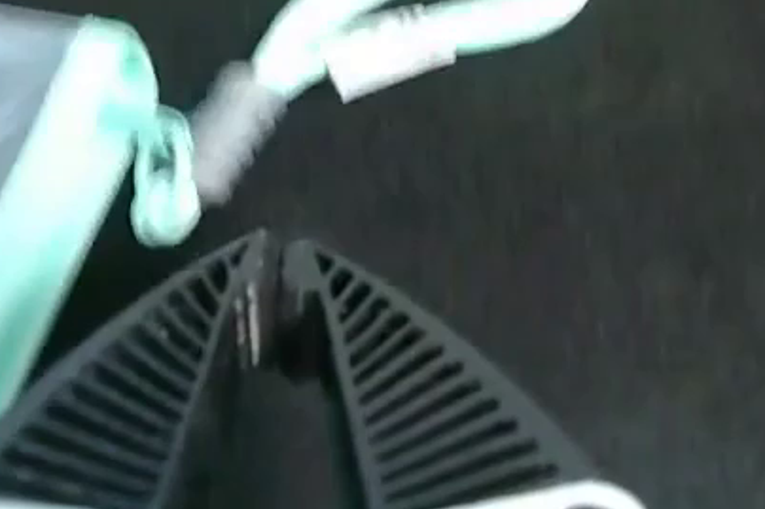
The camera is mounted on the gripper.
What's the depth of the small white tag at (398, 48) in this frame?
22 cm.
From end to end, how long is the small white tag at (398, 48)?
3 cm.
